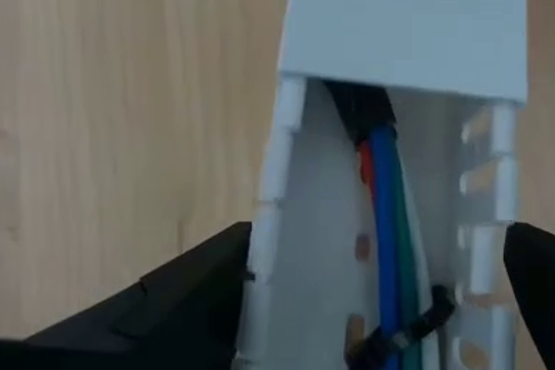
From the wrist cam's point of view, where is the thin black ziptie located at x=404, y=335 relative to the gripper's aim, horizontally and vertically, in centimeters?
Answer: Right 0.4 cm; down 2.6 cm
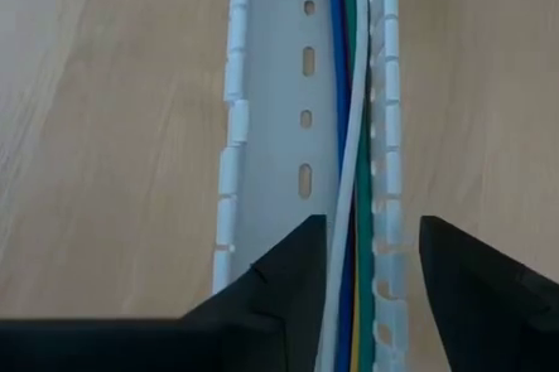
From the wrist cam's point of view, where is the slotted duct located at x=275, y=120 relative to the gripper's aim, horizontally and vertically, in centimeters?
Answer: Left 3.6 cm; up 1.6 cm
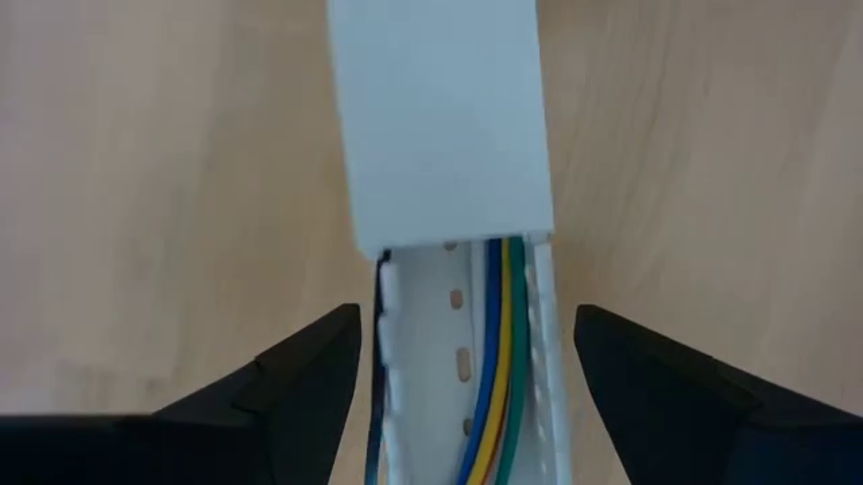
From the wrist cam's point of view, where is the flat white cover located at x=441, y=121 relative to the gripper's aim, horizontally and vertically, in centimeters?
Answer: Left 0.9 cm; up 4.8 cm
